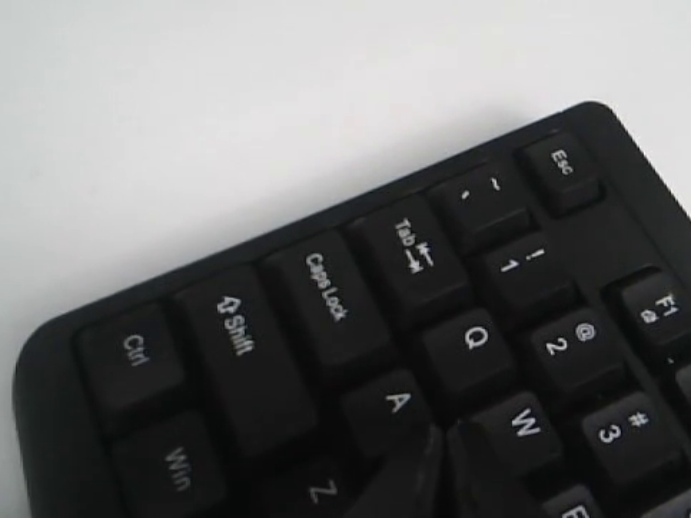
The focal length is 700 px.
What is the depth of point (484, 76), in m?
0.19
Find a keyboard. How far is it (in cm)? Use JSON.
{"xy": [525, 289], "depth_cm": 14.1}
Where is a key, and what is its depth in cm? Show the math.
Pixel: (252, 372)
Edge pixels: (207, 379), (286, 345)
Apparent span = √((286 - 207)² + (379 - 345)²) = 86 px
True span ≈ 1.6 cm
Distance = focal length × true span / apparent span = 700 × 1.6 / 86 = 13.0 cm
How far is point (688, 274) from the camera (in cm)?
14.5
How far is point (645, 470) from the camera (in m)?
0.13
